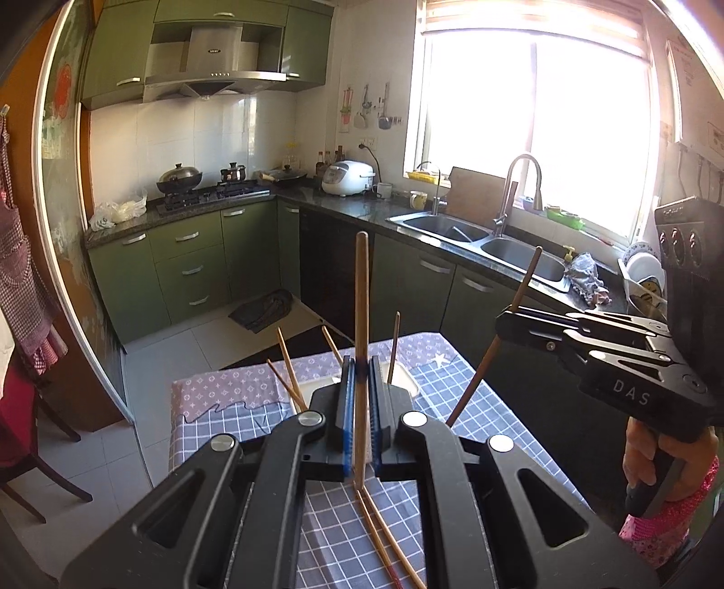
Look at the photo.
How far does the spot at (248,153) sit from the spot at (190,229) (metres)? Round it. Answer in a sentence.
distance from the spot at (190,229) to the spot at (248,153) is roughly 0.9 metres
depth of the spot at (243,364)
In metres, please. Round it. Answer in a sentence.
The estimated depth of the spot at (243,364) from the camera is 1.5 metres.
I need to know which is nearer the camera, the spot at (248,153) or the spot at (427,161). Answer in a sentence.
Checking the spot at (248,153) against the spot at (427,161), the one with less depth is the spot at (427,161).
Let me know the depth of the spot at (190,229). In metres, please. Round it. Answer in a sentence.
The spot at (190,229) lies at roughly 1.4 metres from the camera.
